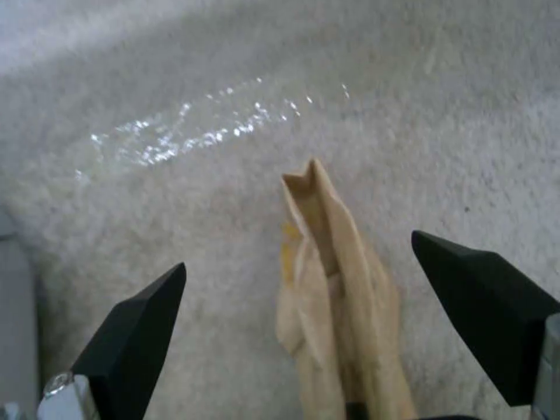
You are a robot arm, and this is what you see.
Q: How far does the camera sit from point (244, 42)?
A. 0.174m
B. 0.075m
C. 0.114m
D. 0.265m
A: D
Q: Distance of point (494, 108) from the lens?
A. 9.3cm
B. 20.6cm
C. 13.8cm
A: B
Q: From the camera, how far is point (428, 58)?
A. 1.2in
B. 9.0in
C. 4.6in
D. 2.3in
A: B
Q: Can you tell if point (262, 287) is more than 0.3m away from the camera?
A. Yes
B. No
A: B
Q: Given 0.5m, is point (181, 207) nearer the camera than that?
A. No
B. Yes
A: B
